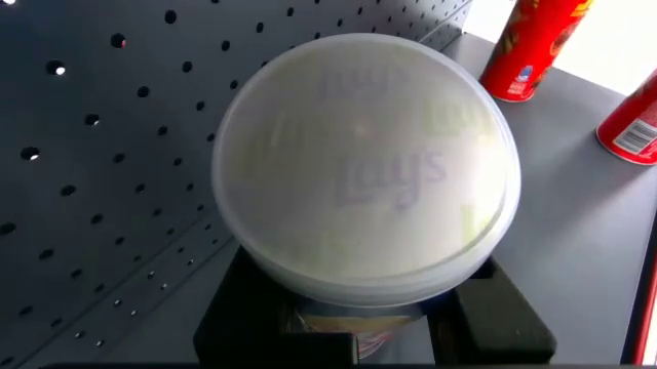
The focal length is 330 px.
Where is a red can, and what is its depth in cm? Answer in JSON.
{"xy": [544, 21], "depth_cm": 31.7}
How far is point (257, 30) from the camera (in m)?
0.21
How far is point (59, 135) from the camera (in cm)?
14.9
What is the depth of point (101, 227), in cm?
18.8
